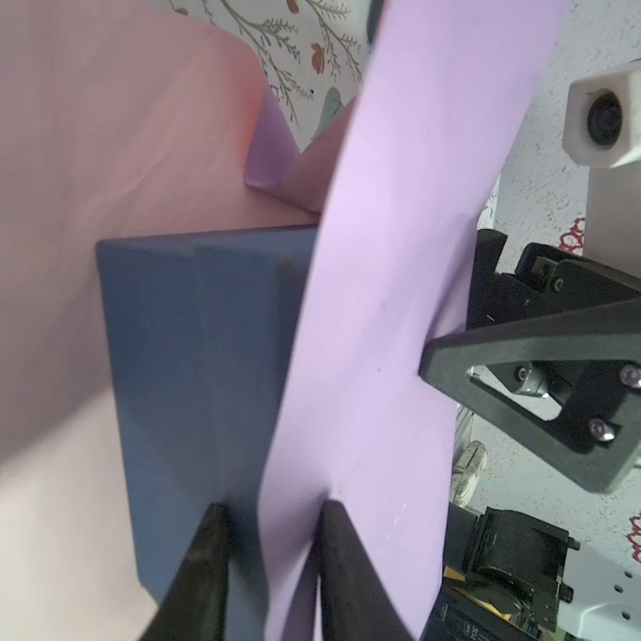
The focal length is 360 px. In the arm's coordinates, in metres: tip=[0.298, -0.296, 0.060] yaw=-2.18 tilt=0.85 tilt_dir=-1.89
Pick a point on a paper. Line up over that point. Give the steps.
Paper: at (459, 34)
Where the gripper would land: (151, 432)
Offset right in the image: about 0.015 m
Offset up in the image: about 0.101 m
Image right, in the arm's axes = (cos(yaw), sin(yaw)) = (cos(-2.18), sin(-2.18)) = (-0.572, -0.820)
Image up, in the arm's axes = (-sin(yaw), cos(yaw)) = (0.820, -0.572)
Move = offset right * image right + offset up * image up = 0.015 * (-0.572, -0.820) + 0.101 * (0.820, -0.572) = (0.074, -0.070) m
Target = tip + move = (0.298, -0.296) + (0.074, -0.070) = (0.372, -0.366) m
Distance to move = sqrt(0.074^2 + (-0.070)^2) = 0.102 m
Lined up before the move (within 0.02 m)? 0.102 >= 0.02, so no
